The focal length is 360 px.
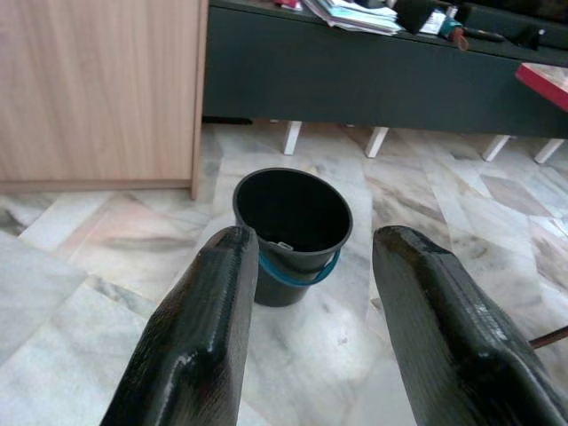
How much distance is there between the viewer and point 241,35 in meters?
0.960

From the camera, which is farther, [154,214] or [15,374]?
[154,214]

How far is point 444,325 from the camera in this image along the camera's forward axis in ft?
0.205

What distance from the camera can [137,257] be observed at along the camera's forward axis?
3.090 feet

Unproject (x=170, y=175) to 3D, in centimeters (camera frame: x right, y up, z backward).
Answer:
(-33.4, 10.4, -103.7)

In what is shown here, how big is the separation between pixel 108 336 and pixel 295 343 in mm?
428

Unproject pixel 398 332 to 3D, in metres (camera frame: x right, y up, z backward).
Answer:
(0.026, -0.028, -0.084)

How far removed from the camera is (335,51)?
105.4 centimetres

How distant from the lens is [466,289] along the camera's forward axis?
0.217ft

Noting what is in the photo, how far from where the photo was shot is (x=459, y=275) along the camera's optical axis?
0.070 m

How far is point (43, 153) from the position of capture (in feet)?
2.932

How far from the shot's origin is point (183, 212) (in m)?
1.082

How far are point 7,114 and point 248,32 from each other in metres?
0.603

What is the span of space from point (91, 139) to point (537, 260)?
150.9cm

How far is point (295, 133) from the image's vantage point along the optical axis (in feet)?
4.388

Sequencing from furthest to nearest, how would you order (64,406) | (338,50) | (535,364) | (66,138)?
(338,50)
(66,138)
(64,406)
(535,364)

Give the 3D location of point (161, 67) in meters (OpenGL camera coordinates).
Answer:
(-0.286, 0.328, -0.817)

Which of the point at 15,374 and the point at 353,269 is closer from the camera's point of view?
the point at 15,374

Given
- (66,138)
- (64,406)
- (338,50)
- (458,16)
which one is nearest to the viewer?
(64,406)

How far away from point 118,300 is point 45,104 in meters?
0.479

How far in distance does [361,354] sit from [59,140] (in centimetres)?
91.4

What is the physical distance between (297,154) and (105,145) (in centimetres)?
71.5

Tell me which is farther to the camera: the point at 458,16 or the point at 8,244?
the point at 458,16
